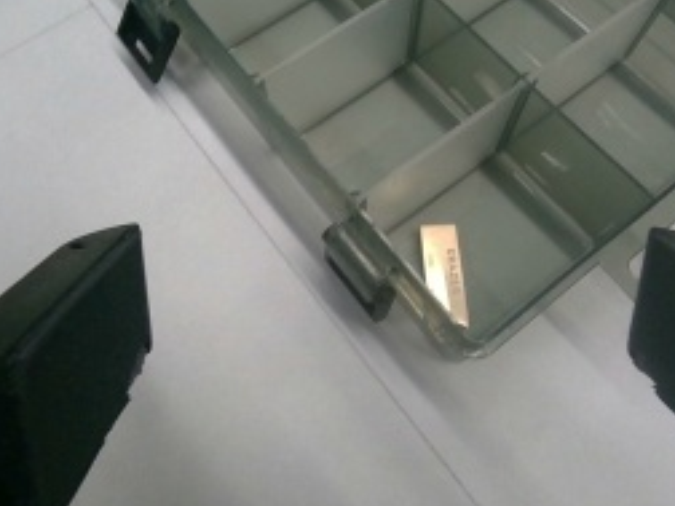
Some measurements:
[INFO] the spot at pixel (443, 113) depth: 21 cm
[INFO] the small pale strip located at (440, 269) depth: 19 cm
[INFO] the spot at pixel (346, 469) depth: 17 cm
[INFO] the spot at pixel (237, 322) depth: 19 cm
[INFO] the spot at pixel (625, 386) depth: 18 cm
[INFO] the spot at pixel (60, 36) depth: 23 cm
